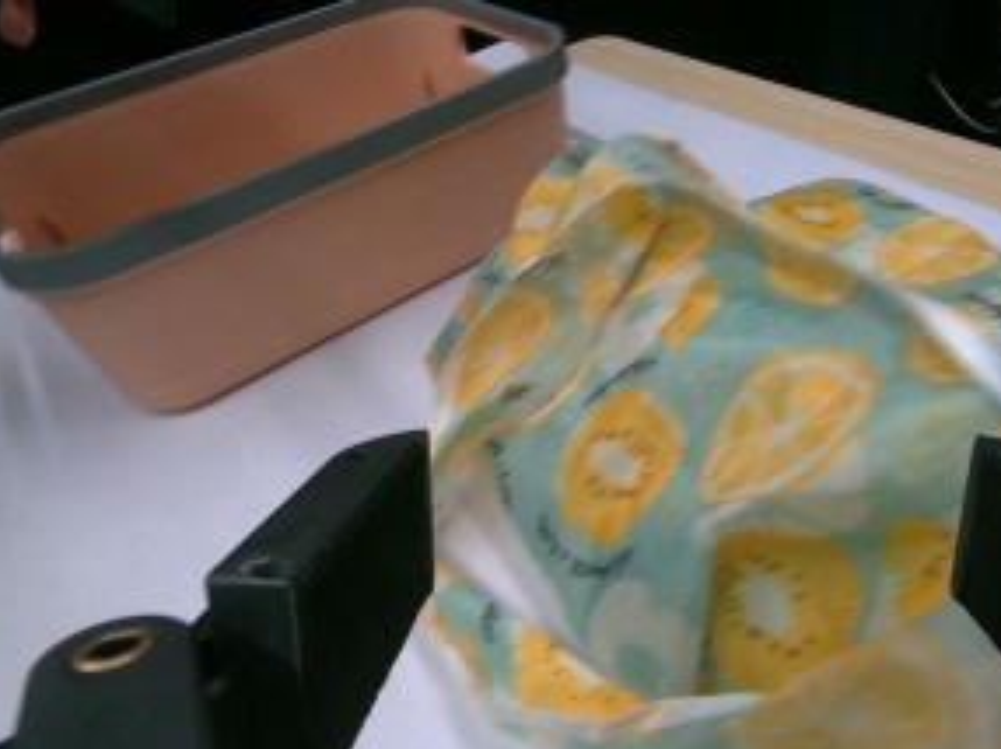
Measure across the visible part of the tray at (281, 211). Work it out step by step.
Real size ≈ 24.2 cm
Edge pixels: (14, 286), (561, 111)
Size in pixels = sqrt((561 - 14)^2 + (286 - 111)^2) = 574 px
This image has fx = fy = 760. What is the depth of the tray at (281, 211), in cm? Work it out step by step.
Depth = focal length * real size / size in pixels = 760 * 24.2 / 574 = 32.0 cm
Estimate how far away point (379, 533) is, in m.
0.08
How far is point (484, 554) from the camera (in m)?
0.26
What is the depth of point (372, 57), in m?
0.48
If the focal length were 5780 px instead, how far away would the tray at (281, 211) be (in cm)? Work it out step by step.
Depth = focal length * real size / size in pixels = 5780 * 24.2 / 574 = 243.7 cm
